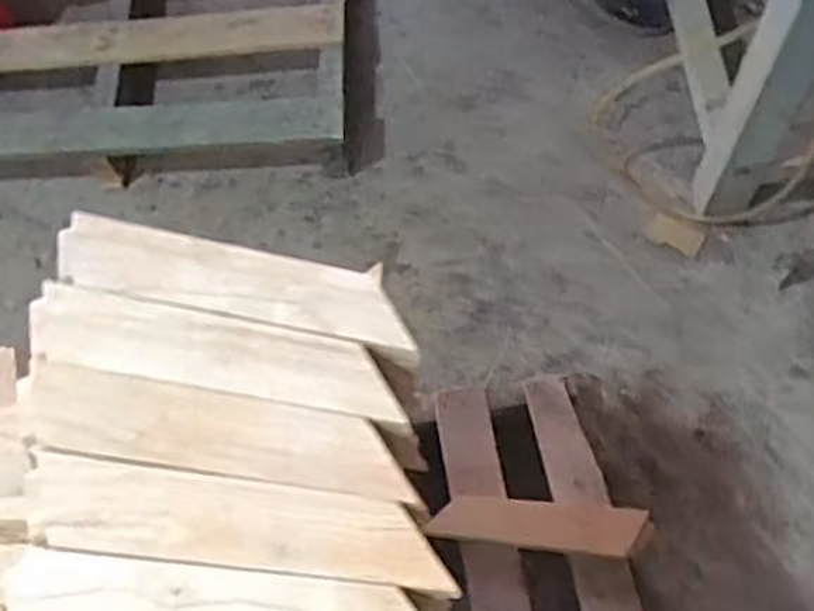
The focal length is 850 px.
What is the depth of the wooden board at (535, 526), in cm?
115.5
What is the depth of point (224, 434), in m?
0.596
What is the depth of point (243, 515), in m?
0.565
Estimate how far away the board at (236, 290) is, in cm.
65.3
